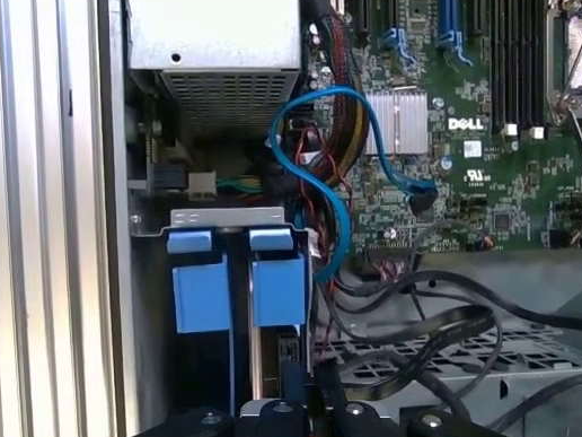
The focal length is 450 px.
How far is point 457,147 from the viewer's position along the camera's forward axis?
330 mm

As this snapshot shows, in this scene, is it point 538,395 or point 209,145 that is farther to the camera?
point 209,145

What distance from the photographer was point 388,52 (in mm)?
321

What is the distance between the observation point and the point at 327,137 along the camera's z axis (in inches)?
10.76

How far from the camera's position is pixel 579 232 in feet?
1.122

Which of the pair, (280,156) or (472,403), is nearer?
(280,156)

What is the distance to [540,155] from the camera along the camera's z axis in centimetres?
34.0

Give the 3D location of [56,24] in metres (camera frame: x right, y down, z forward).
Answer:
(-0.162, -0.135, 0.308)

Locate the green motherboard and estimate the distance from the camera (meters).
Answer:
(475, 191), 0.332 meters

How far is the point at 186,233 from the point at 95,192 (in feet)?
0.553

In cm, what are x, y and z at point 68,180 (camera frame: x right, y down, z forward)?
(-15.5, -2.7, 30.4)

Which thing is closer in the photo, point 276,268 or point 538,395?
point 276,268

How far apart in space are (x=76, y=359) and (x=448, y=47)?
34.2cm

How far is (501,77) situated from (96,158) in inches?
11.59

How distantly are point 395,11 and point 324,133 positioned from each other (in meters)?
0.106

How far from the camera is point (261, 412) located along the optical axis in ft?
0.351

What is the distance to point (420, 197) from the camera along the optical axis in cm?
32.0

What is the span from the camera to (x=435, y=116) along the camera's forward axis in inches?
12.86
